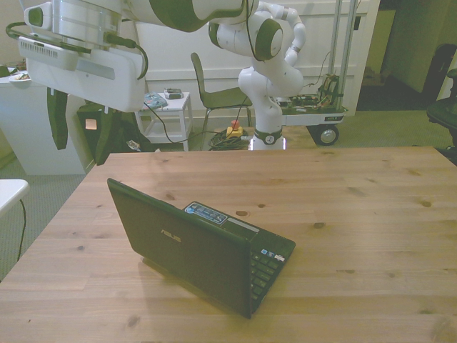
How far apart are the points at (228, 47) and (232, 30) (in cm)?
5.6
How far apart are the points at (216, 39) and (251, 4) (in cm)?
14.9
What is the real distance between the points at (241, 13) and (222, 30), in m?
0.105
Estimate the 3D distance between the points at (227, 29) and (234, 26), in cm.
2.5
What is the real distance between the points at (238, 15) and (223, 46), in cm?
15.6
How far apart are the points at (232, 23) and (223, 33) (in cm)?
4.9
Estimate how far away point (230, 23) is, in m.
0.725
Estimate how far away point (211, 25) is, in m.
0.766
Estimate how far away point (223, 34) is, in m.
0.763
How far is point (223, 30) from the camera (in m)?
0.757
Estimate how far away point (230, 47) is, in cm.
78.6
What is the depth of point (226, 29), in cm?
75.1
